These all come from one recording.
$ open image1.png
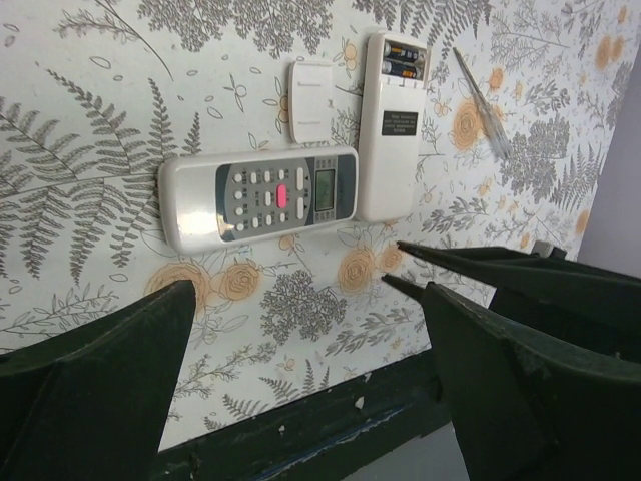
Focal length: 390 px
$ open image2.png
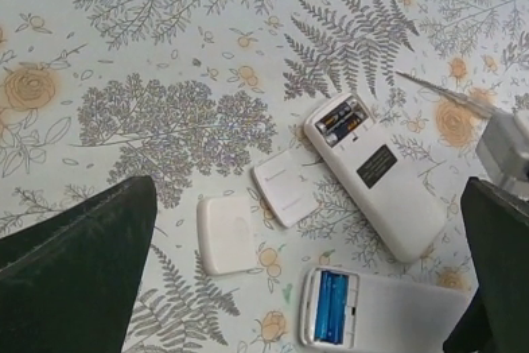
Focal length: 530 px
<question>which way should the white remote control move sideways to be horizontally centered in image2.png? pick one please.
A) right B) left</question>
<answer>B</answer>
